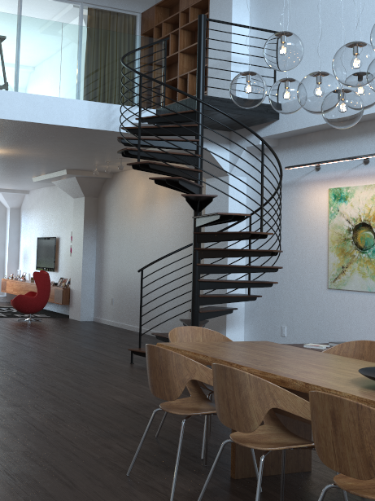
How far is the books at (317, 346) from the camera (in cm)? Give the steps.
Edge pixels: (302, 345), (330, 346)
True size: about 30.1 cm
Apparent size = sqrt((330 - 302)^2 + (346 - 345)^2) = 28 px
Focal length: about 720 px
Distance = focal length * true size / apparent size = 720 * 30.1 / 28 = 774.0 cm
